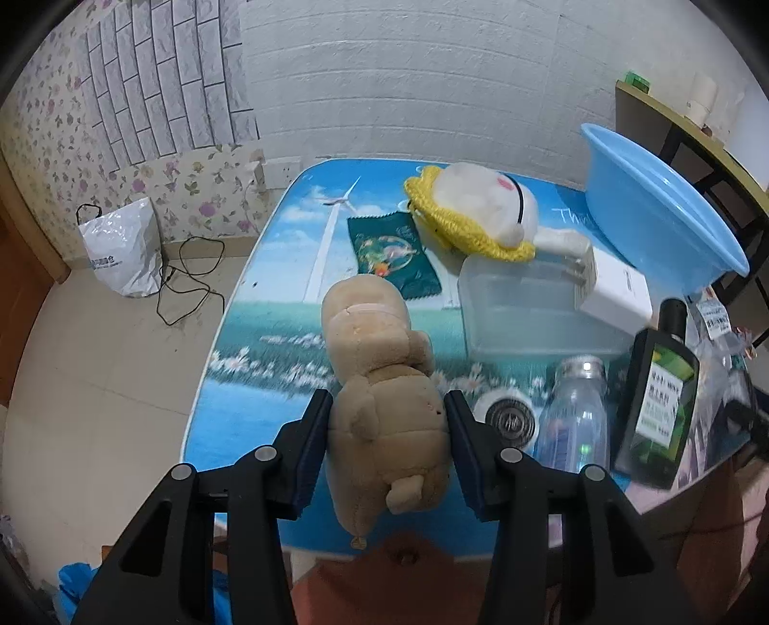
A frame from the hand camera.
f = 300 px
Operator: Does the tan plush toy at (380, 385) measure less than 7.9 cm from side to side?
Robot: yes
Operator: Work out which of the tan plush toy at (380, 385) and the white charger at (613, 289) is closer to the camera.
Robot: The tan plush toy, by the look of it.
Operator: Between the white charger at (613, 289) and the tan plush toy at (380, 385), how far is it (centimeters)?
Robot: Best guess: 12.9 cm.
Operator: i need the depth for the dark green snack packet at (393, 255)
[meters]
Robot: 0.194 m or so.
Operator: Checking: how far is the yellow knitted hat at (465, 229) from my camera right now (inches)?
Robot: I'd estimate 5.9 in.
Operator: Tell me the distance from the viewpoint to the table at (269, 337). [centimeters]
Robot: 16.7 cm from the camera.
